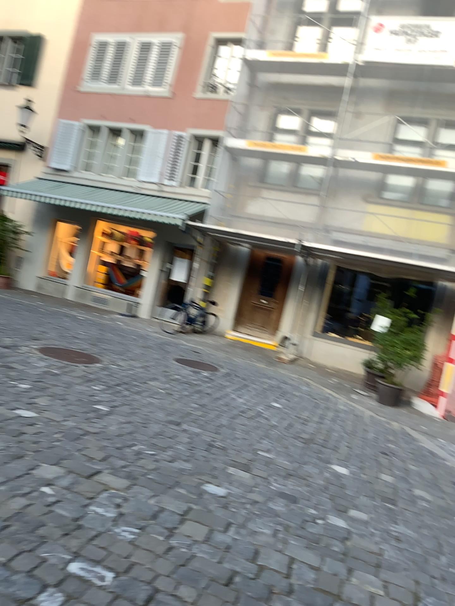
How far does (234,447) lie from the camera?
4.19 metres

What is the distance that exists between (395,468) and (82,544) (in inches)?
134

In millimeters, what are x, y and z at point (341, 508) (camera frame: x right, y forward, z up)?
(773, 3393, -1436)

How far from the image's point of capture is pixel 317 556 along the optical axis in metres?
2.66

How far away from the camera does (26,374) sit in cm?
478

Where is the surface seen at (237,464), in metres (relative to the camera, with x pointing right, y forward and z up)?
(0.08, 3.79, -1.26)

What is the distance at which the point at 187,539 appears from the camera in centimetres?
248

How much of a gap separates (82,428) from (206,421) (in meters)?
1.41

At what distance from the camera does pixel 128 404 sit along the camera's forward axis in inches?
183

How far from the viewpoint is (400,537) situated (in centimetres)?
318

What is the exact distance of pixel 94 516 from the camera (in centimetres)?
249

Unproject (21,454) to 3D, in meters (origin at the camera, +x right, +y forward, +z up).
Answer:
(-1.21, 2.97, -0.94)

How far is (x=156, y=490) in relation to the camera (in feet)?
9.73

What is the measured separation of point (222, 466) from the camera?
12.0ft
